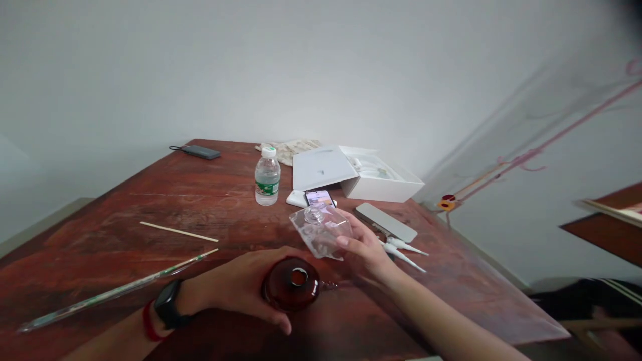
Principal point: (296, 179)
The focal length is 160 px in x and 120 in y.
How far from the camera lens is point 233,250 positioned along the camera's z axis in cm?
33.1

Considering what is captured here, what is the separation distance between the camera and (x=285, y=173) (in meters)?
0.628

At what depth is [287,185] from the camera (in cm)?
56.1

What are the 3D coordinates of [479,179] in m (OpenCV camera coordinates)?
(1.136, -0.002, 0.973)

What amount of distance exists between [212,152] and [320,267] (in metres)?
0.691

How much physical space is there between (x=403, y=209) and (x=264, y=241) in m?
0.476

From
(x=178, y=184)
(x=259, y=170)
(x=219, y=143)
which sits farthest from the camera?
(x=219, y=143)

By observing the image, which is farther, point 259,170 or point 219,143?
point 219,143

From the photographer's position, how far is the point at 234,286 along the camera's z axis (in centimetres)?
20.7

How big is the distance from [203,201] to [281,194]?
22.8cm

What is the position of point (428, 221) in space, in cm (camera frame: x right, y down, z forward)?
(41.2, 17.2, 49.1)

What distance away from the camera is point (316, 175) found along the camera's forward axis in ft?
1.745

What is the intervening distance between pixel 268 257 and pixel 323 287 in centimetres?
16.5

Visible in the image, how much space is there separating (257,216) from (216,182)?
234mm

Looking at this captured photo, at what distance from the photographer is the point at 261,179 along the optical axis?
389mm

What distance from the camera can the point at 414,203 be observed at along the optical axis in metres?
0.586

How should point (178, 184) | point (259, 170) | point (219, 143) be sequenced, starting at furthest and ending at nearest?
point (219, 143)
point (178, 184)
point (259, 170)

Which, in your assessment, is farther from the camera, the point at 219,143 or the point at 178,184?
the point at 219,143

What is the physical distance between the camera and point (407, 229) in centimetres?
41.6

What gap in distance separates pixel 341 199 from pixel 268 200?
23.9 cm

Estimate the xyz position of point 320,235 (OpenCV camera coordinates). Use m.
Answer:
(0.038, 0.120, 0.254)

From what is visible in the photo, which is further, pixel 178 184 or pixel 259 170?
pixel 178 184

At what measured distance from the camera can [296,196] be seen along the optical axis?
472 mm
